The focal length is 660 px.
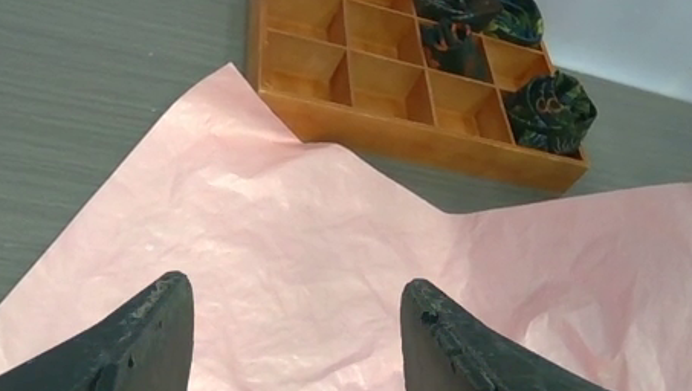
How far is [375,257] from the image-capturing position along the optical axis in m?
0.556

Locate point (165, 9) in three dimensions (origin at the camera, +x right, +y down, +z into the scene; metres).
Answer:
(-0.179, -0.184, 0.650)

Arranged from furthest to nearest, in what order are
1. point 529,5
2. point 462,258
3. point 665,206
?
1. point 529,5
2. point 462,258
3. point 665,206

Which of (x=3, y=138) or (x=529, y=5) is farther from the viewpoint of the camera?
(x=529, y=5)

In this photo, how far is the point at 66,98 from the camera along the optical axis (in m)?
0.536

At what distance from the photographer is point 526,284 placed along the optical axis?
0.528 meters

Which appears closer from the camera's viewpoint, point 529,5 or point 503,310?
point 503,310

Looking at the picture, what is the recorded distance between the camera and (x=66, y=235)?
1.496 ft

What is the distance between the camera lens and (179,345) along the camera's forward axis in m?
0.130

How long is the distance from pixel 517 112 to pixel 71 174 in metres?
0.426

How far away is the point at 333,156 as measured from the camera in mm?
596

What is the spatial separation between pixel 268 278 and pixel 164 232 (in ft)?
0.283

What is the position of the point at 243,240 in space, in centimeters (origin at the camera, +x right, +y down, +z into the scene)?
(-8.1, 3.6, 51.5)

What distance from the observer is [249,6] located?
2.299 feet

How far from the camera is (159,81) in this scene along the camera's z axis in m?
0.587

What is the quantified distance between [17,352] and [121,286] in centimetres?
8.2

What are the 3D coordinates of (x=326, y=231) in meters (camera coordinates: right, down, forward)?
(-0.017, 0.030, 0.553)

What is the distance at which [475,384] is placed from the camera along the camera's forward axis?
0.086 m

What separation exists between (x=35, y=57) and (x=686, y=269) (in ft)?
1.724

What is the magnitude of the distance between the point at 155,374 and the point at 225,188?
1.434ft

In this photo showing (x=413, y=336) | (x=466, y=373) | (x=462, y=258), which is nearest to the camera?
(x=466, y=373)

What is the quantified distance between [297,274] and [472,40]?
1.122 feet

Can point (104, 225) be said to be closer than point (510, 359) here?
No
